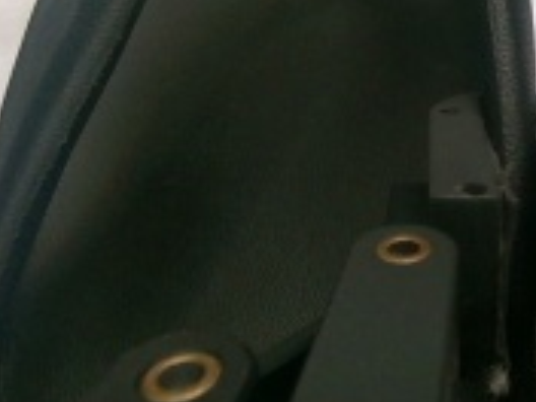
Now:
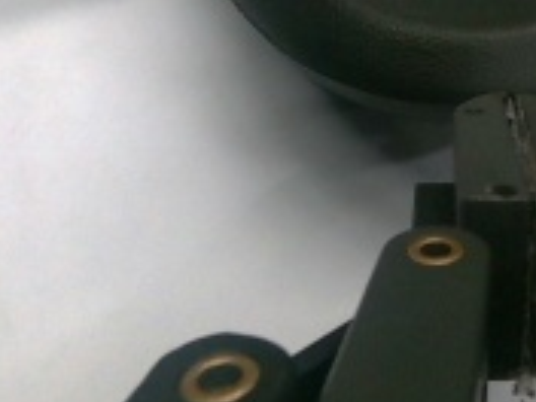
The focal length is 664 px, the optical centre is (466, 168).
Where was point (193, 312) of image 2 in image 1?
hidden
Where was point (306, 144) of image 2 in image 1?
hidden
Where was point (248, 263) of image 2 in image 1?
hidden
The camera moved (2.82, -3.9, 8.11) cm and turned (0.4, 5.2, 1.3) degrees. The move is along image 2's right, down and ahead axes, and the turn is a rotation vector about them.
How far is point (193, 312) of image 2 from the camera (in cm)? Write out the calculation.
Match in image 1: hidden, so can't triangulate
Depth by eye: about 11.6 cm
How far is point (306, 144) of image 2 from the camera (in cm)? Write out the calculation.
Match in image 1: hidden, so can't triangulate
Depth by eye: about 13.7 cm
